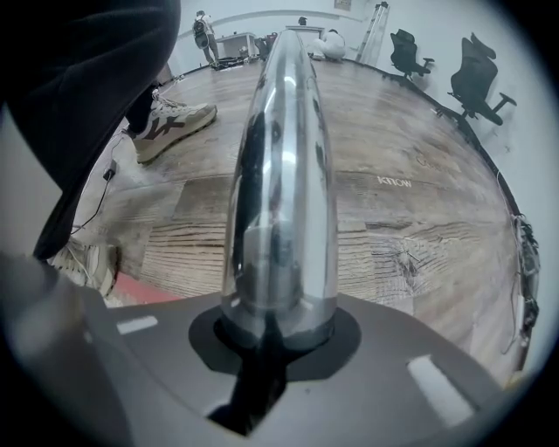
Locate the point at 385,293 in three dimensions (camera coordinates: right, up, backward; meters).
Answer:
(0.170, -0.121, -0.160)

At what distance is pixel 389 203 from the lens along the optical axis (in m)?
0.23

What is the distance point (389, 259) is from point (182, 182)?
1.414 feet

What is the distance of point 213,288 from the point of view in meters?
0.16

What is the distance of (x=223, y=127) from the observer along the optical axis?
0.33m

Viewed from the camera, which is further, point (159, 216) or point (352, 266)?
point (159, 216)

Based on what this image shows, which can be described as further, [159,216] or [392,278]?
[159,216]

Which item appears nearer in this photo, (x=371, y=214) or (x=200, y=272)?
(x=200, y=272)

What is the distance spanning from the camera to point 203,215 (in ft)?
0.68

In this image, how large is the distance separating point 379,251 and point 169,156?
1.776 ft

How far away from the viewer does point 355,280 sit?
0.17 meters

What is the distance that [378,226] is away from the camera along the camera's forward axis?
21.1cm

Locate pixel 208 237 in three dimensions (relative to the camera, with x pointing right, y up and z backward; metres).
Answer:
(-0.111, -0.031, -0.191)

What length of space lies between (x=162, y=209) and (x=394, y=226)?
0.46 meters

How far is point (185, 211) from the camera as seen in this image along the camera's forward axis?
21.2 cm

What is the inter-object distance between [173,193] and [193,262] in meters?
0.16

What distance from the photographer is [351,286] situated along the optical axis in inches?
6.69
